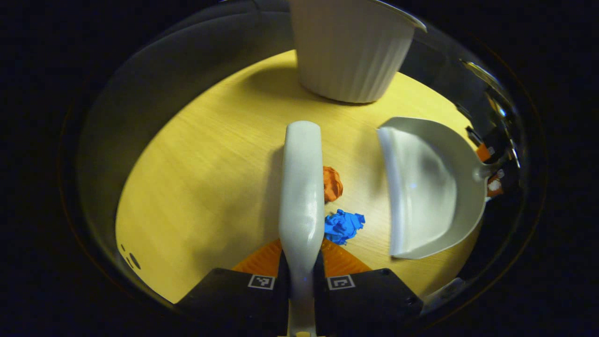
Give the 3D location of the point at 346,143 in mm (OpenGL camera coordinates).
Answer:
(62, 43, -187)

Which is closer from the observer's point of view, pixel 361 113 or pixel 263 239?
pixel 263 239

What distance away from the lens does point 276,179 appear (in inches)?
6.72

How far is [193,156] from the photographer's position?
0.635 feet

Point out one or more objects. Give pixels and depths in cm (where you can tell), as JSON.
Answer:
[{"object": "grey dustpan", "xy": [430, 187]}, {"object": "white ribbed garbage bin", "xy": [348, 52]}, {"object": "blue paper wad", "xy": [344, 226]}, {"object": "small grey broom", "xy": [302, 187], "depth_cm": 11.7}, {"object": "orange paper wad", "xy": [332, 183], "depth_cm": 15.0}, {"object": "yellow wooden table", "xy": [197, 178], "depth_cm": 18.0}]

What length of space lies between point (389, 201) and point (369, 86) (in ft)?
0.602

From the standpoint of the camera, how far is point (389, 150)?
18.2 cm

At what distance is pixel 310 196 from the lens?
11.4cm

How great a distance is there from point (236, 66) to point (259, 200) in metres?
0.363

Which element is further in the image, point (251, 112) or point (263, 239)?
point (251, 112)

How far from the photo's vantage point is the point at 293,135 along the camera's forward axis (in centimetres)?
14.0

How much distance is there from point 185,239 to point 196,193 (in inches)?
3.20

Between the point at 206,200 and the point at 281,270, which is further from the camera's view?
the point at 206,200

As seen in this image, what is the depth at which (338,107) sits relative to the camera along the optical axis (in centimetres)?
20.8

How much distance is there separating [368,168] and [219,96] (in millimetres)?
306

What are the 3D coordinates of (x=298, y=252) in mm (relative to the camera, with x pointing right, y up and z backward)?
(0, -68, -97)

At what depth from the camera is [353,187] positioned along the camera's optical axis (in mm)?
167

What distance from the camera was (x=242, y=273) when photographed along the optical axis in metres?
0.069
